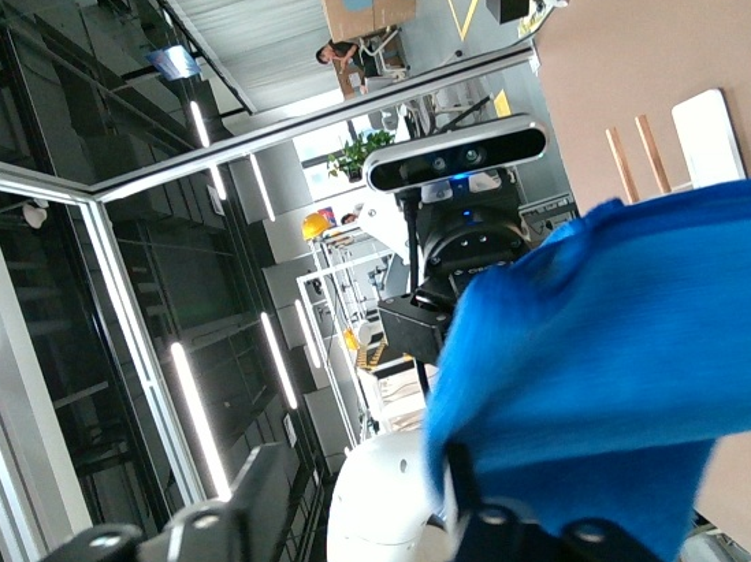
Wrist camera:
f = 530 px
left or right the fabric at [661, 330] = right
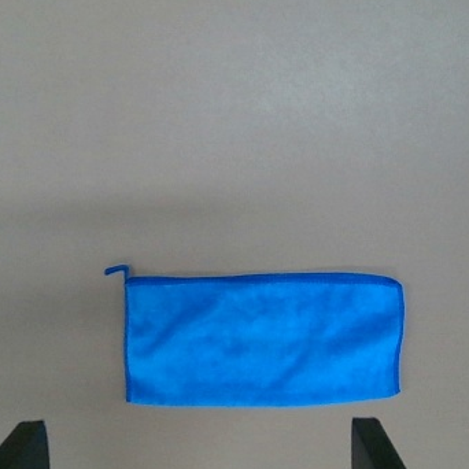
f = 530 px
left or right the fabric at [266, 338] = right
